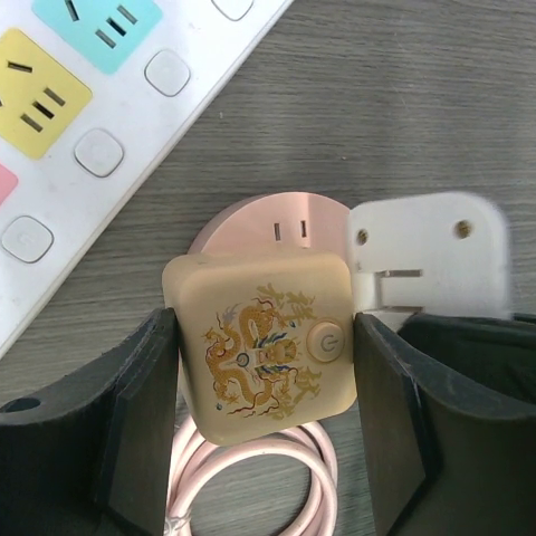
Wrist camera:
The socket located at (18, 92) is positioned to the gripper's left.
The along-axis distance from the fingertips to the socket located at (18, 92) works out to 67 mm.
To be level with the white power strip located at (56, 103), the gripper must still advance 68 mm.
For alignment with the white power strip located at (56, 103), the direction of travel is left.
The gap from the gripper tips to the beige cube adapter is around 18 mm.
